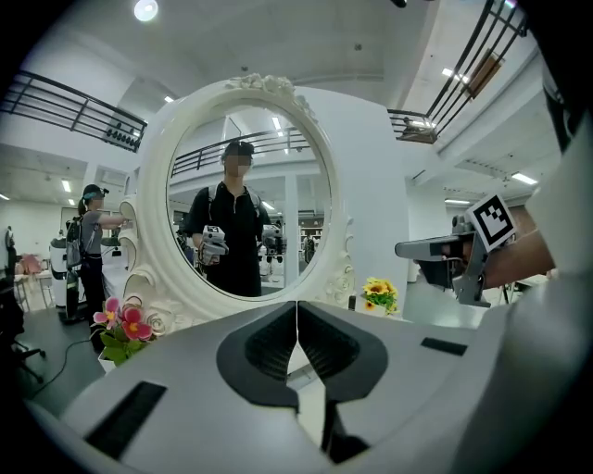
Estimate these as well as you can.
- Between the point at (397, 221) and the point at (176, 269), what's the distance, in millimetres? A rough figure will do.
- Approximately 932 millimetres
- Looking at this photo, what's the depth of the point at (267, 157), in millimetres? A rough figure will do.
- Approximately 2820 millimetres
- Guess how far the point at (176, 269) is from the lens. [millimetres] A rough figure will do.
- Approximately 200 millimetres
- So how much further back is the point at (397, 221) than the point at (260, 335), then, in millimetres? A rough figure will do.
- Approximately 620 millimetres
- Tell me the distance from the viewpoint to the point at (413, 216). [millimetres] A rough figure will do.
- Approximately 2996 millimetres
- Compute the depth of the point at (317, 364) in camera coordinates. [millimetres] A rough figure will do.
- Approximately 79 millimetres
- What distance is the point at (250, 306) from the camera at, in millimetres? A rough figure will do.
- Approximately 289 millimetres
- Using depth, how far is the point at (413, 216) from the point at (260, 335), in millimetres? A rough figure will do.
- Approximately 4274 millimetres
